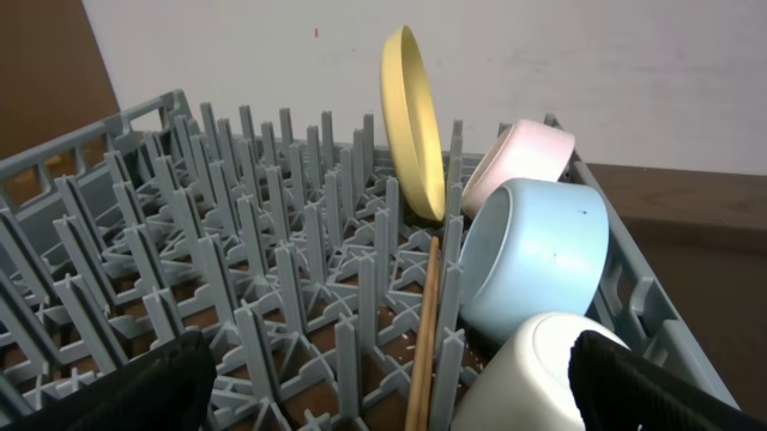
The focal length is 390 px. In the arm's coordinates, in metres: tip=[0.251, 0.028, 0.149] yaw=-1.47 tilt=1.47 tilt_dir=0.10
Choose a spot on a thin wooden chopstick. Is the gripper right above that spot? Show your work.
Thin wooden chopstick: pixel (422, 341)
Spot straight below the gripper: below the image
Gap right in the image ≈ 0.028 m
Gap up in the image ≈ 0.117 m
Image right, in the arm's axes = (cos(yaw), sin(yaw)) = (cos(-1.47), sin(-1.47)) = (0.101, -0.995)
Image up, in the arm's axes = (-sin(yaw), cos(yaw)) = (0.995, 0.101)
Move = gap right × image right + gap up × image up = 0.028 × (0.101, -0.995) + 0.117 × (0.995, 0.101) = (0.119, -0.016) m
New position = tip + move = (0.251, 0.028) + (0.119, -0.016) = (0.370, 0.012) m
Length of the move = √(0.119² + (-0.016)²) = 0.120 m
Lined up (within 0.02 m)? 0.120 ≥ 0.02, so no
